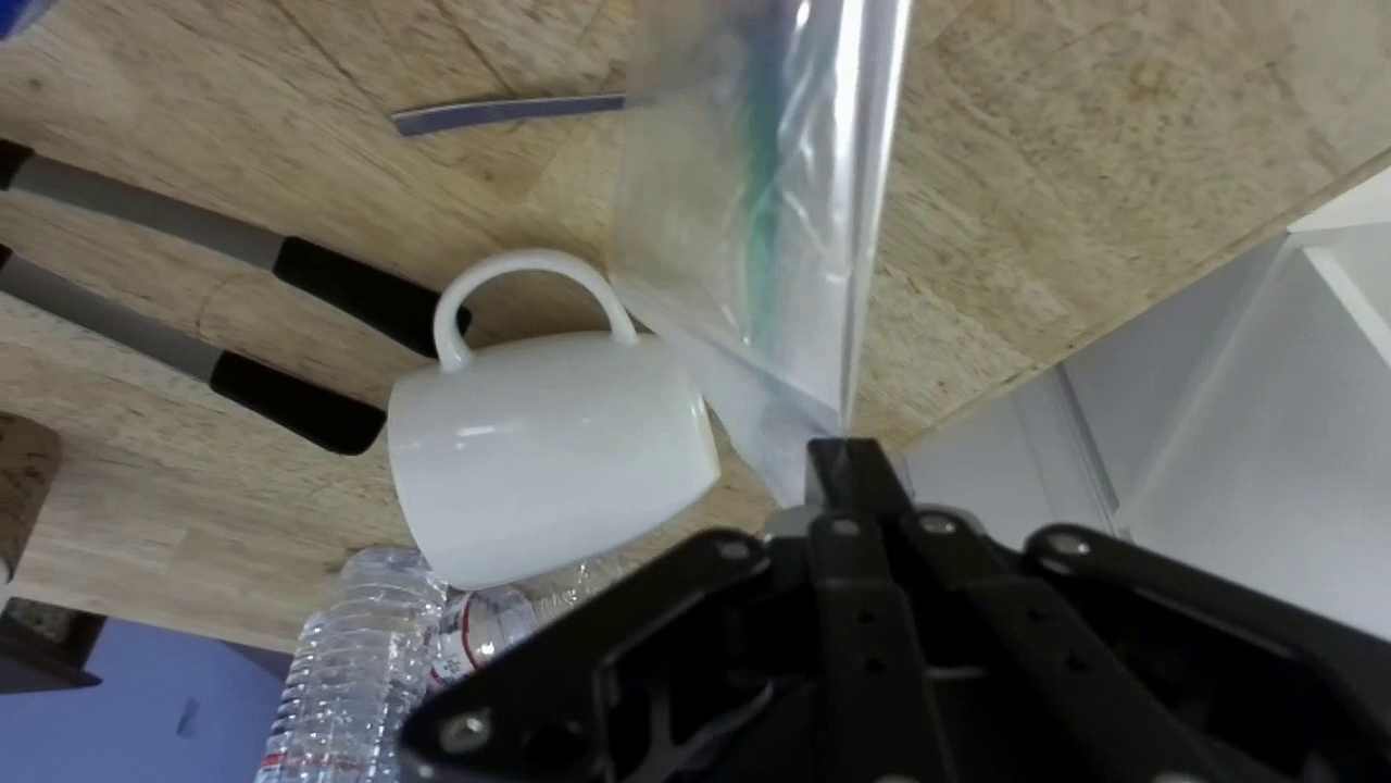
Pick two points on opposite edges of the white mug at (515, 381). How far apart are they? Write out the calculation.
Physical size: about 12.0 cm
Endpoints: (464, 274), (599, 554)
Apparent size = sqrt((599 - 464)^2 + (554 - 274)^2) = 311 px
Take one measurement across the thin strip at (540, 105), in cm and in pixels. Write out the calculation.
Physical size: about 7.9 cm
Endpoints: (393, 125), (626, 95)
Apparent size = sqrt((626 - 393)^2 + (125 - 95)^2) = 235 px
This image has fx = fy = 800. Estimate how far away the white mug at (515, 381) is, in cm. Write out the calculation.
Depth = focal length * physical size / apparent size = 800 * 12.0 / 311 = 30.9 cm
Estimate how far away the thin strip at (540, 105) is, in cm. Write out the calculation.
Depth = focal length * physical size / apparent size = 800 * 7.9 / 235 = 26.9 cm
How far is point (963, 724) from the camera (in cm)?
8.7
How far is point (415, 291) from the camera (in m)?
0.314
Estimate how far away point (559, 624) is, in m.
0.103
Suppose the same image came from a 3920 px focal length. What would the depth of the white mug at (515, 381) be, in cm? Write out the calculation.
Depth = focal length * physical size / apparent size = 3920 * 12.0 / 311 = 151.3 cm
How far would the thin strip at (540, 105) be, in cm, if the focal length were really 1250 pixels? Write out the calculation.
Depth = focal length * physical size / apparent size = 1250 * 7.9 / 235 = 42.0 cm
